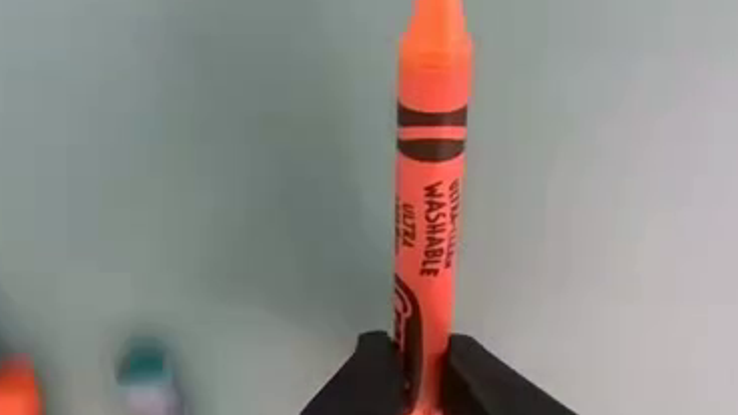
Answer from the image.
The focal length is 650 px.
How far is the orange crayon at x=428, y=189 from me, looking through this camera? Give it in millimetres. 86 millimetres
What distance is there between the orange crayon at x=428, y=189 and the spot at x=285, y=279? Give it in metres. 0.038 metres
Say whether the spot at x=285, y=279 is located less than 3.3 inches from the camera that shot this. no
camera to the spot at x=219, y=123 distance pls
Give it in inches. 3.9 inches
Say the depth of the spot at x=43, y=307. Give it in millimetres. 105 millimetres
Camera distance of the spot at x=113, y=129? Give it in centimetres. 9.6 centimetres
